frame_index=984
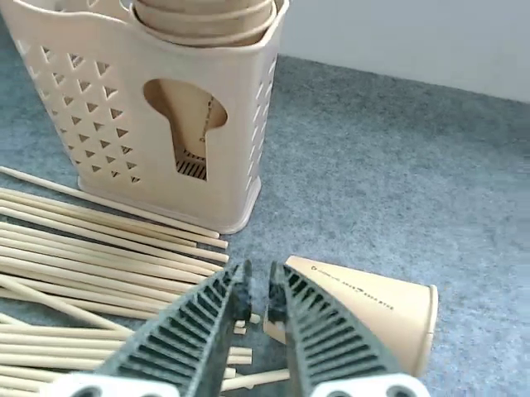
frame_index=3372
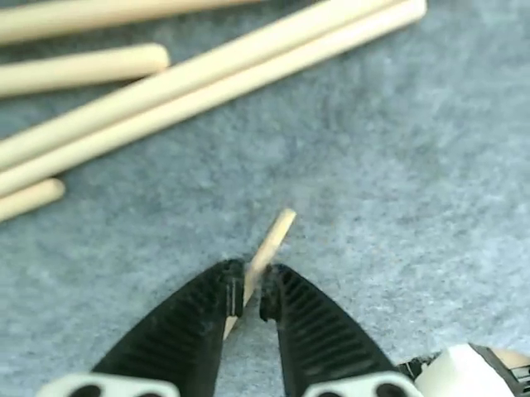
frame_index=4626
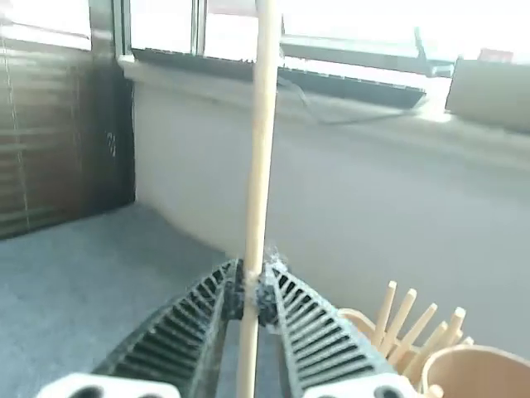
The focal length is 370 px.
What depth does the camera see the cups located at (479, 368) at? 20.6 cm
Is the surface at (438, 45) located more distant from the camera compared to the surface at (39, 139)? Yes
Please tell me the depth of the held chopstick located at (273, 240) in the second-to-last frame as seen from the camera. 11.4 cm
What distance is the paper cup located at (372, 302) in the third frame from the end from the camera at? 20.1 cm
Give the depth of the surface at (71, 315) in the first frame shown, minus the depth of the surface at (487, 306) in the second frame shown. 9.3 cm
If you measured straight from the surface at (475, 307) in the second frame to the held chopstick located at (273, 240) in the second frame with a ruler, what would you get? 8.5 cm
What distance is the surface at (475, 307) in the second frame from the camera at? 14.1 cm
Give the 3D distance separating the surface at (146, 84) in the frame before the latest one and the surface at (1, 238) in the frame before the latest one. 6.4 cm
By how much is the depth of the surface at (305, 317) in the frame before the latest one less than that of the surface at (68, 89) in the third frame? 49.9 cm
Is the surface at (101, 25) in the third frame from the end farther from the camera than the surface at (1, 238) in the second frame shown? Yes
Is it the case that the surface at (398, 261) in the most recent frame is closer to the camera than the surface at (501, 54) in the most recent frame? No
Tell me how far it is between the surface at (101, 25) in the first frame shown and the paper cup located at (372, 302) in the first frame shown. 19.3 cm
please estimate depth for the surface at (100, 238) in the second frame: 10.7 cm
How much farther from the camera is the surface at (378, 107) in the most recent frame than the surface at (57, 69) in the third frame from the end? 19.0 cm
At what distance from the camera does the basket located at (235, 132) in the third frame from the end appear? 21.1 cm
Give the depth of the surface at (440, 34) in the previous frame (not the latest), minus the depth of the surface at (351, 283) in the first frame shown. -12.4 cm
